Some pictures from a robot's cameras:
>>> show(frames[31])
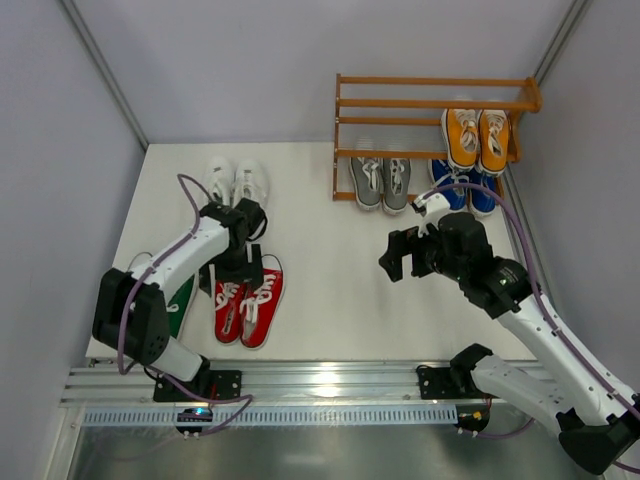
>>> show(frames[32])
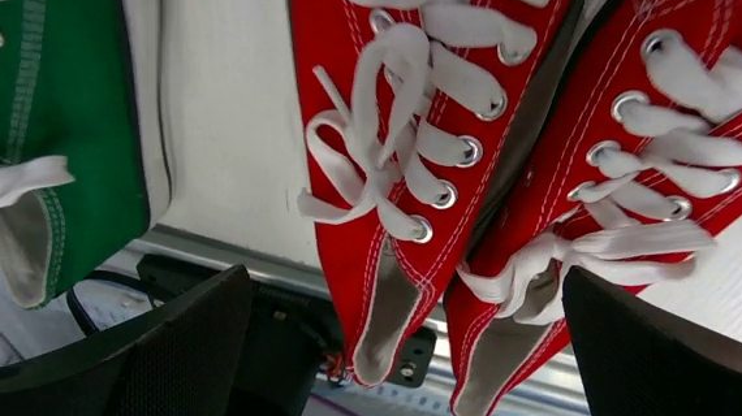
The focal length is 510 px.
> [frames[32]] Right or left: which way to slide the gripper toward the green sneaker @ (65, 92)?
Looks like left.
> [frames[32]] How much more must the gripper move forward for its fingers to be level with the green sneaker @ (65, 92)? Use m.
Roughly 0.070 m.
